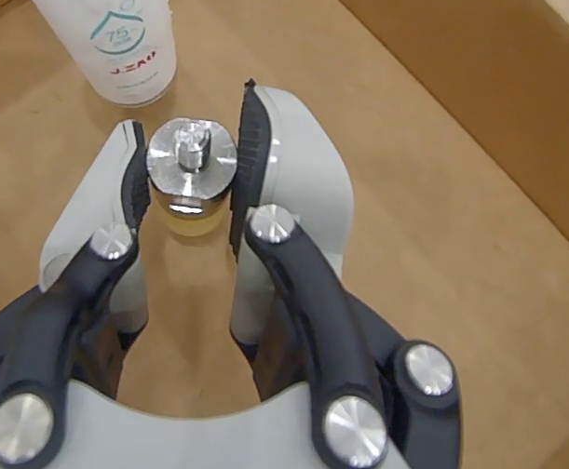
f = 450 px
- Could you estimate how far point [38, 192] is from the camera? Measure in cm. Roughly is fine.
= 17
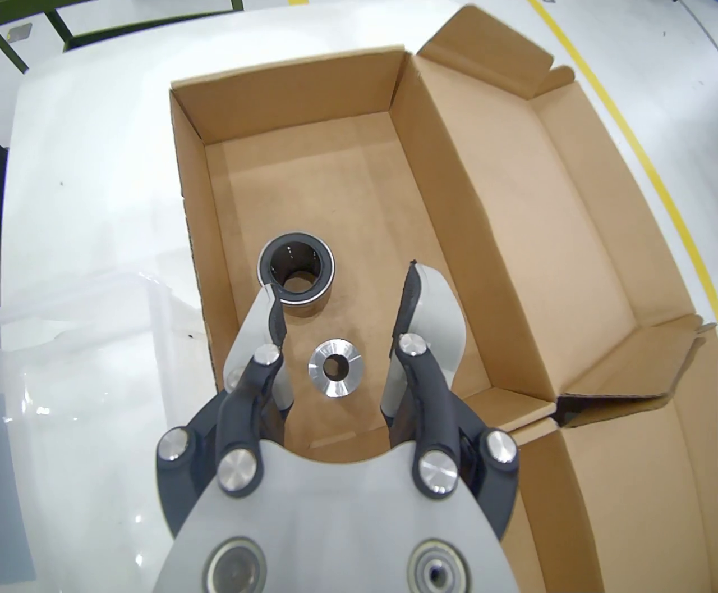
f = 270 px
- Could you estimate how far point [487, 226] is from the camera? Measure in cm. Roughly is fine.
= 20
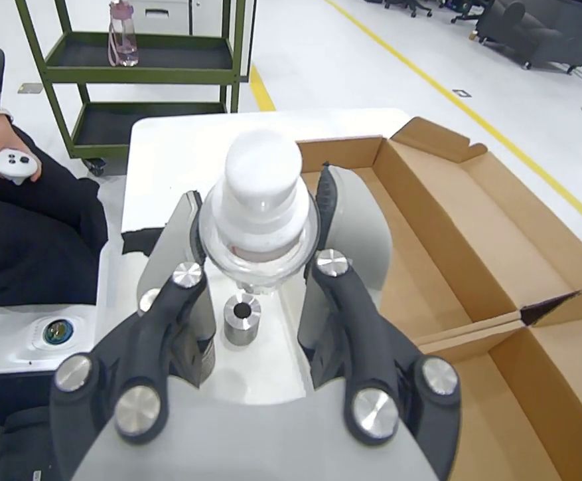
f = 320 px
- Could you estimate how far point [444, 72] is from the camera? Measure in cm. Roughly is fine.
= 236
